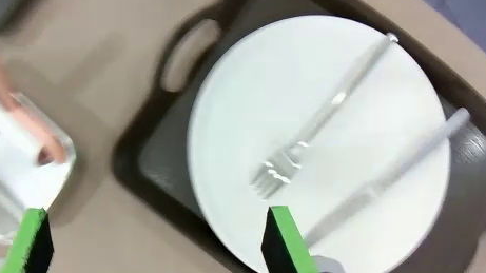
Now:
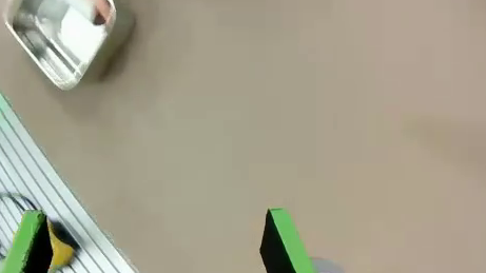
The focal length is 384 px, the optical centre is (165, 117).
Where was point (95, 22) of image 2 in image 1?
[43, 165]
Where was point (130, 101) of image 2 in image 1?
[87, 255]
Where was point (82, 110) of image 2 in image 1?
hidden
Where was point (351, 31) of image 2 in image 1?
[335, 182]
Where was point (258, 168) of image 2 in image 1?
out of view
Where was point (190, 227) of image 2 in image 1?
out of view
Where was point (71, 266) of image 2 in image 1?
out of view
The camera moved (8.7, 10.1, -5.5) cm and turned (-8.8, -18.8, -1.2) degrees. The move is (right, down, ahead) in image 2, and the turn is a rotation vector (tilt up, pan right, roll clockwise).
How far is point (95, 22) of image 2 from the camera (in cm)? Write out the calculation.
In image 1: (43, 165)
Lens distortion: too large to triangulate
Depth by eye ≈ 44.4 cm
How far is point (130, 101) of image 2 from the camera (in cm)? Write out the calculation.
In image 1: (87, 255)
Lens distortion: too large to triangulate
Depth by eye ≈ 45.4 cm
